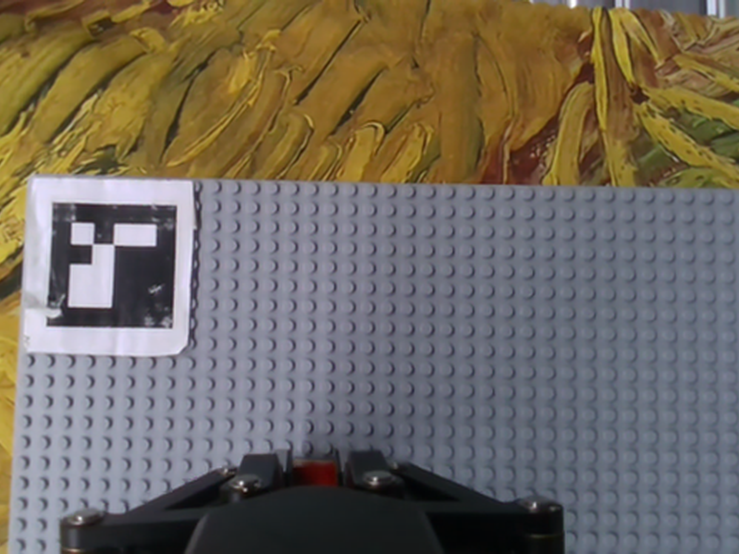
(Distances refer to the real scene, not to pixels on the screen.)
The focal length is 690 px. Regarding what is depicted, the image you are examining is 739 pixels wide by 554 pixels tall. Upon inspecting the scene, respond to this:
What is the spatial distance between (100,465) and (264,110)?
0.514 feet

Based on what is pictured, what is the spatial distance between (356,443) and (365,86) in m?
0.14

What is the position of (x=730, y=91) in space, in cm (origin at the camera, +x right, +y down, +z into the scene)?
(14.8, -7.7, 29.8)

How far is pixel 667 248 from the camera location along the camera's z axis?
0.29 metres

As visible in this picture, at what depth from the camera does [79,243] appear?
27.4 cm

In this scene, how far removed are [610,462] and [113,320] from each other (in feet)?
0.67

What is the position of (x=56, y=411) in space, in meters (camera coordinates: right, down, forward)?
(-0.124, 0.053, 0.270)

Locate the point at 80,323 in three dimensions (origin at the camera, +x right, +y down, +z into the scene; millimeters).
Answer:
(-115, 19, 272)

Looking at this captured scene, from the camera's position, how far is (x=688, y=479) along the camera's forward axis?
283 mm

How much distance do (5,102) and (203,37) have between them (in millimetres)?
84

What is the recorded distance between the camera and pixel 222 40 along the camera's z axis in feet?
0.93

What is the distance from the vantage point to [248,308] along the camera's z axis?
10.88 inches

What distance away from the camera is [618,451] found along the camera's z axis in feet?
0.93

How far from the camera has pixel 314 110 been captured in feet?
0.94

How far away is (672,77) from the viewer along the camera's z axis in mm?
296

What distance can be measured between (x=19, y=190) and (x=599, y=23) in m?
0.25

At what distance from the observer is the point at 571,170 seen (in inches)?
11.45

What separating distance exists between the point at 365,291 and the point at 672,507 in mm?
146
